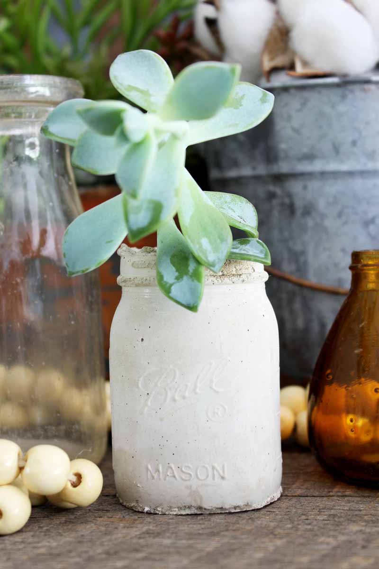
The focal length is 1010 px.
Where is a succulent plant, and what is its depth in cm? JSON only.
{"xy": [162, 168], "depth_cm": 43.0}
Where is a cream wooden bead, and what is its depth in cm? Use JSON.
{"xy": [45, 469], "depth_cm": 46.1}
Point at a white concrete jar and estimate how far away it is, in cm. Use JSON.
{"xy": [196, 393], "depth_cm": 46.1}
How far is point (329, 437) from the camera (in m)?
0.499
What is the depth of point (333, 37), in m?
0.577
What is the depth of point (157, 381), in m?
0.464
